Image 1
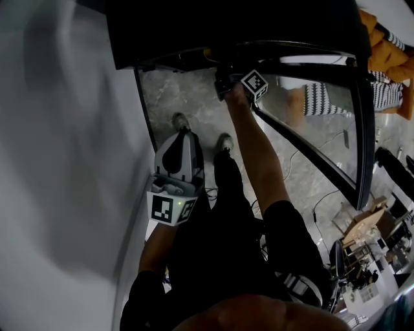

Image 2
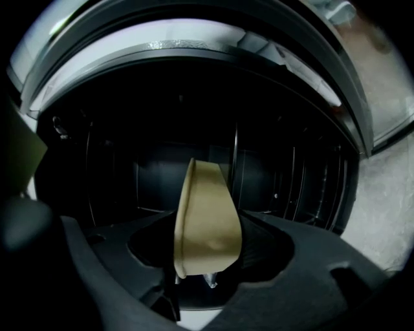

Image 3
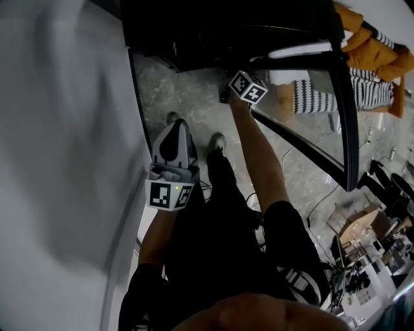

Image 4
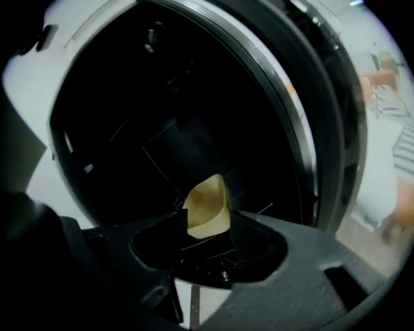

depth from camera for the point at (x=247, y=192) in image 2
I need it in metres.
Approximately 0.351 metres.
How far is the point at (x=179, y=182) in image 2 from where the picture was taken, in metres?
Approximately 0.327 metres.
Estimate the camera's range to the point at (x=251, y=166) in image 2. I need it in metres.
Approximately 0.345 metres.
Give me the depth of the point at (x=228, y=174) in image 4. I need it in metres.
Approximately 0.373 metres.
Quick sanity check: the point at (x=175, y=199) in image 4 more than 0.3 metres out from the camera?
Yes.
